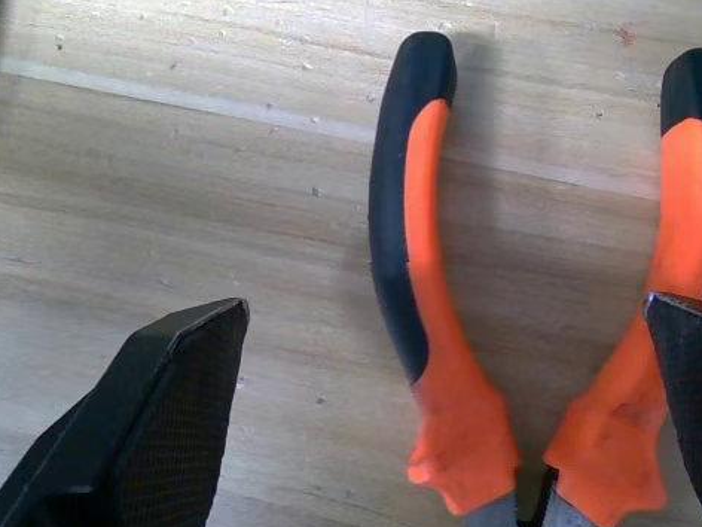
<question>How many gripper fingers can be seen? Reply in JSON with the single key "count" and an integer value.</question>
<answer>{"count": 2}</answer>
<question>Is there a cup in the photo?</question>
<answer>No, there isn't.</answer>
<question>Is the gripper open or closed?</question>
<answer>It's open.</answer>
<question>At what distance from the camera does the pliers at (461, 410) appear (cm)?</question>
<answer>10.3</answer>
